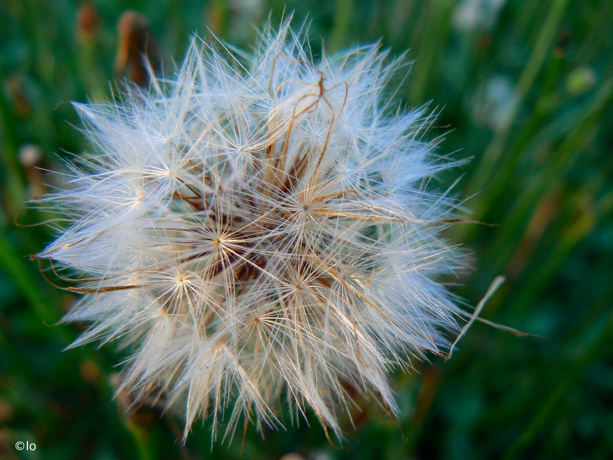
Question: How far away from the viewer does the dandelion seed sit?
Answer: 5.8 cm

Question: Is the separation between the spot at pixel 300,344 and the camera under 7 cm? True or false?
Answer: true

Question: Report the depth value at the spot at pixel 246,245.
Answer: 5.9 cm

